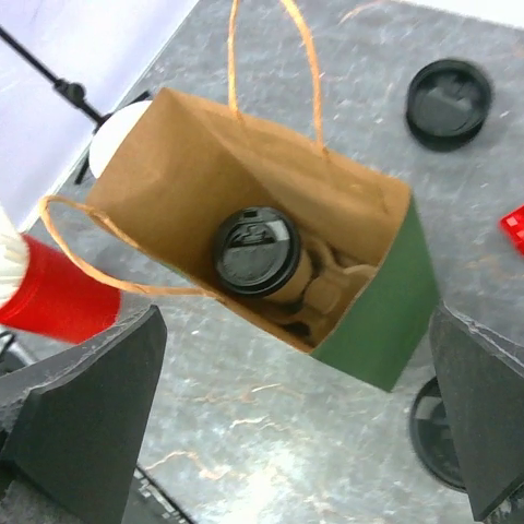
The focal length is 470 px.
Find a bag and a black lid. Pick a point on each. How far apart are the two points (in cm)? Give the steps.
Bag: at (209, 161), depth ≈ 41.7 cm
Black lid: at (449, 95), depth ≈ 53.4 cm
Difference across the image ≈ 26.9 cm
Depth difference = 53.4 - 41.7 = 11.7 cm
Total distance = √(difference across the image² + depth difference²) = √(26.9² + 11.7²) = 29.3 cm
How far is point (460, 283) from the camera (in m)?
0.50
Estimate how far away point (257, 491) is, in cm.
49.5
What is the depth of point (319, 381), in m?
0.52
